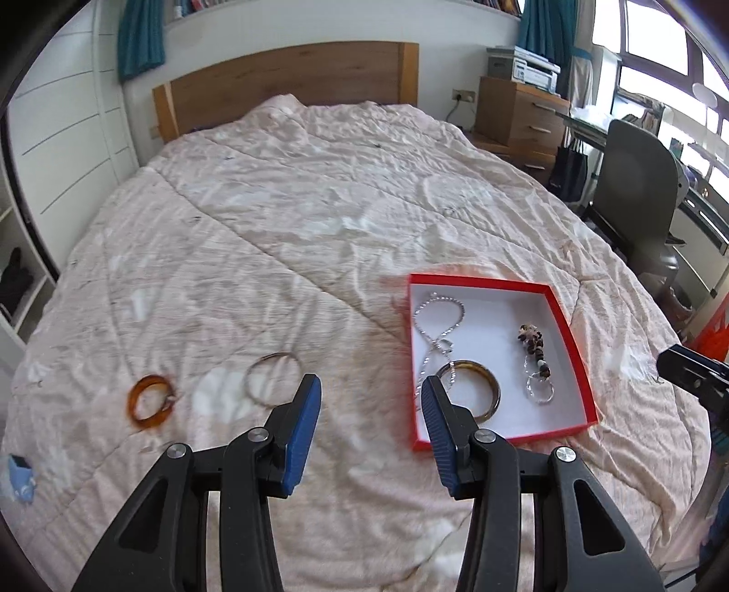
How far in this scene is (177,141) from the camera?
39.47 inches

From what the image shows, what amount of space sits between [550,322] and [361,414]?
0.900ft

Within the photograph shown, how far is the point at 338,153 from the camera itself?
0.758 metres

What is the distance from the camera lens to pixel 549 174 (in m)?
1.439

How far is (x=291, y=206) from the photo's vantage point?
535 millimetres

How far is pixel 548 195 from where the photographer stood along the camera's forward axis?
56.9cm

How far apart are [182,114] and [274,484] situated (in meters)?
1.890

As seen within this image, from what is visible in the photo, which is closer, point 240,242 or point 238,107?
point 240,242

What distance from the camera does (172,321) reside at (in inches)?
13.03

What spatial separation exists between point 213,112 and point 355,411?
174.2 cm

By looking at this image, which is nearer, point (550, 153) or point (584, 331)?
point (584, 331)

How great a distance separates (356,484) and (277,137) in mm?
1112

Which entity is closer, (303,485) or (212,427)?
(303,485)

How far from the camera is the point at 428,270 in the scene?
380 mm

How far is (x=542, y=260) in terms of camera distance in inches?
15.88

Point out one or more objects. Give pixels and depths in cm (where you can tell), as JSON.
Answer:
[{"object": "clear ring", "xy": [540, 392]}, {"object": "amber bangle", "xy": [151, 403]}, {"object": "thin metal bangle", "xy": [272, 378]}, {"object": "bed", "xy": [319, 205], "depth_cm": 52.8}, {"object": "red box", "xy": [558, 323], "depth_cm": 31.0}, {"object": "dark brown bangle", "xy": [488, 392]}]

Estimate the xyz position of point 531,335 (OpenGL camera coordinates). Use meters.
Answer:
(0.203, -0.032, -0.312)

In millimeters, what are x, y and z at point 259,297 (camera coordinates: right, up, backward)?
(-150, 17, -359)
